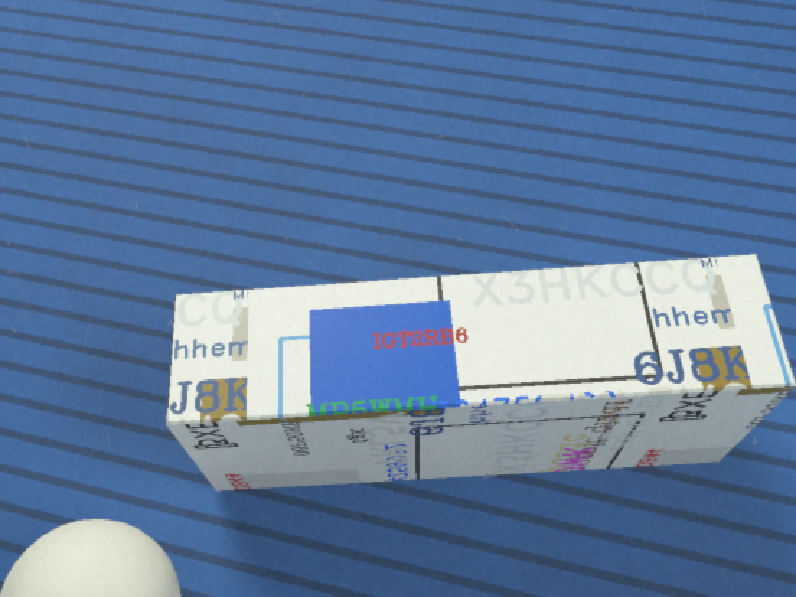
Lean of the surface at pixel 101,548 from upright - 53 deg
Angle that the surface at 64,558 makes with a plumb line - 67 deg
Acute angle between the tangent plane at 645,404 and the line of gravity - 0 deg
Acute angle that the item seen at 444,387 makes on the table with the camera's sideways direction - 4 deg
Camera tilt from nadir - 29 deg
